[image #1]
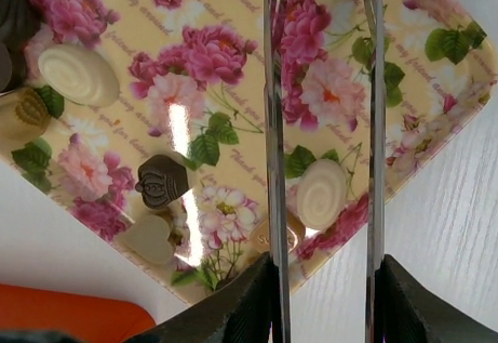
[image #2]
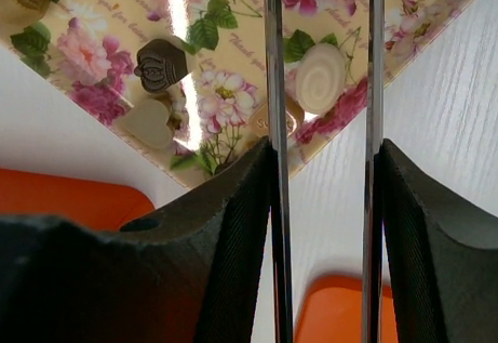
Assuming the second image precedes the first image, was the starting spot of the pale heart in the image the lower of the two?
no
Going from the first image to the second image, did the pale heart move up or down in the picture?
up
